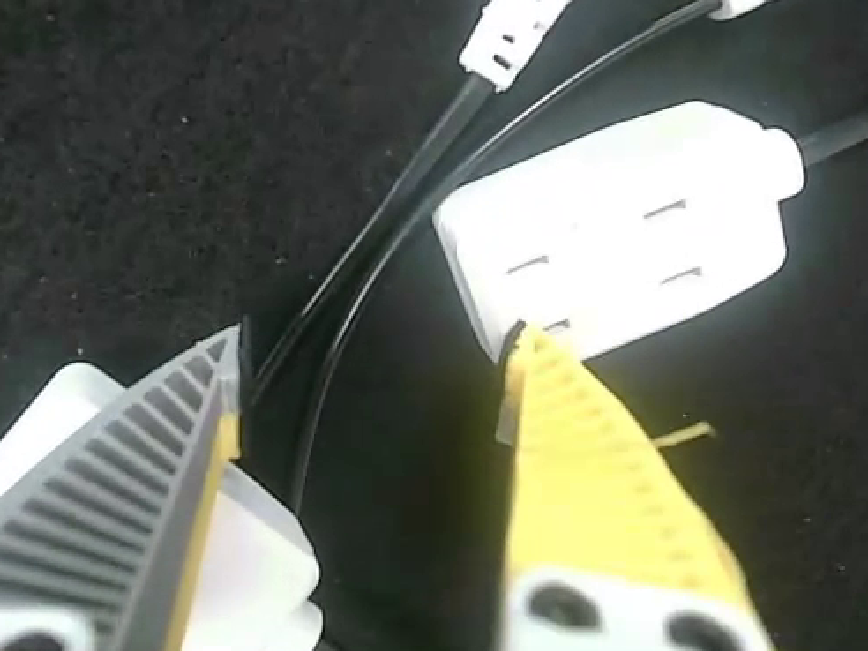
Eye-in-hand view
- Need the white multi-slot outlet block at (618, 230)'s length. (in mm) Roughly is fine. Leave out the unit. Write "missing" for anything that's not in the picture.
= 56
